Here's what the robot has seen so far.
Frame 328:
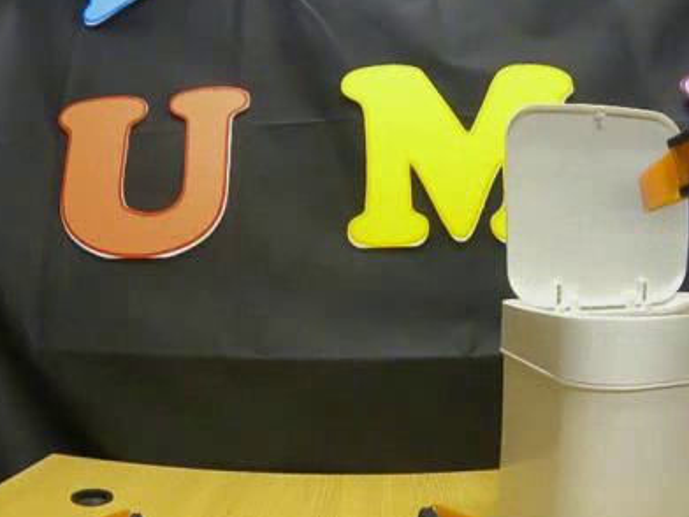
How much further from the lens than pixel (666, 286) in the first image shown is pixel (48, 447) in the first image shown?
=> About 249 mm.
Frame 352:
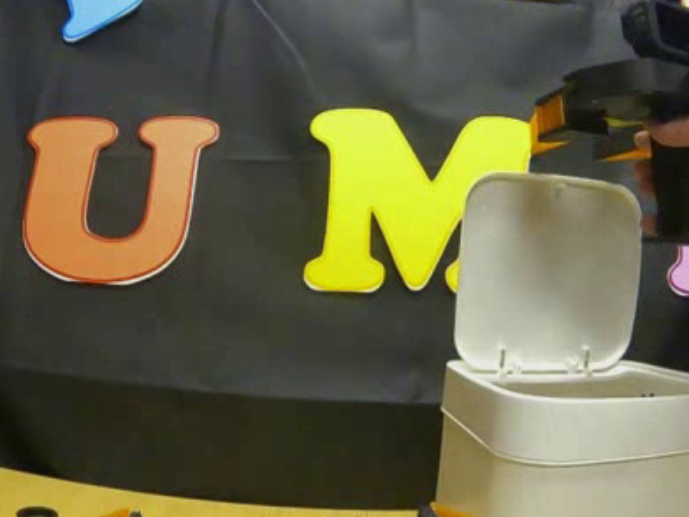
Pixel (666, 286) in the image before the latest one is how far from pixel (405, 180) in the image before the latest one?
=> About 392 mm.
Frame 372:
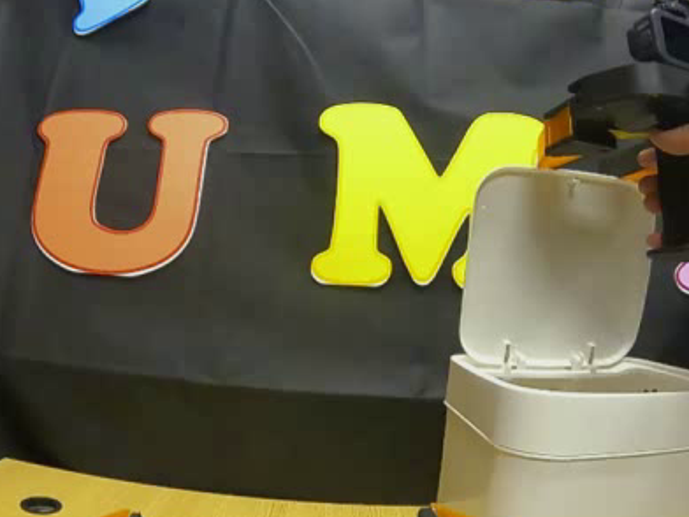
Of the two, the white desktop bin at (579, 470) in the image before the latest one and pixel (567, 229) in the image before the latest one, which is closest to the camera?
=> The white desktop bin at (579, 470) in the image before the latest one.
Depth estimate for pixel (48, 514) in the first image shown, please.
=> About 464 mm.
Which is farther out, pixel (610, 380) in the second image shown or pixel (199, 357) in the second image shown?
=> Pixel (199, 357) in the second image shown.
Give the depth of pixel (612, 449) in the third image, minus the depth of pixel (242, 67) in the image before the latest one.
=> -510 mm.
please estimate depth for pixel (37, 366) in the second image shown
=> About 684 mm.
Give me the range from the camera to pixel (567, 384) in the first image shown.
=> About 294 mm.
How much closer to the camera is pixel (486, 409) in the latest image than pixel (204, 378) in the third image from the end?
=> 367 mm.
